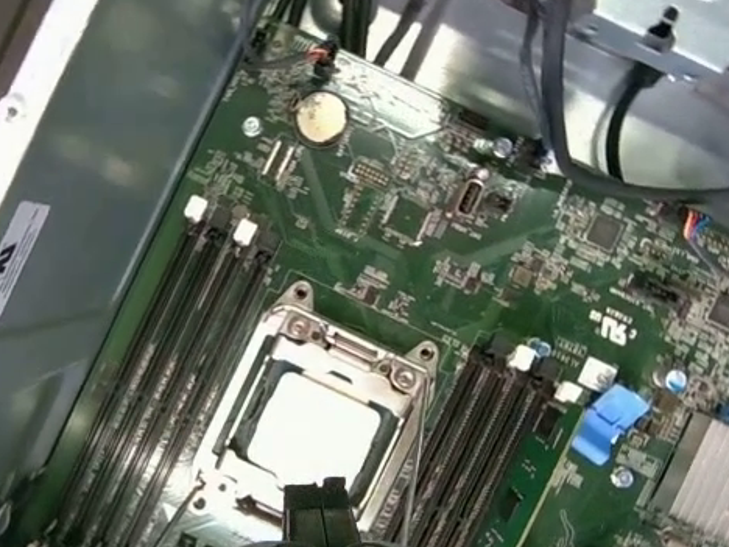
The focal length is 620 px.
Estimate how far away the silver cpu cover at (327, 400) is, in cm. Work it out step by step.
Real size ≈ 7.8 cm
Edges: (272, 517), (358, 337)
Size in the image = √((358 − 272)² + (517 − 337)²) = 199 px
Depth = focal length × real size ÷ size in the image = 620 × 7.8 ÷ 199 = 24.3 cm
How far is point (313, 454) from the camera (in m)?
0.239
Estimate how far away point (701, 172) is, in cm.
26.0
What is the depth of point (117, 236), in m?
0.211
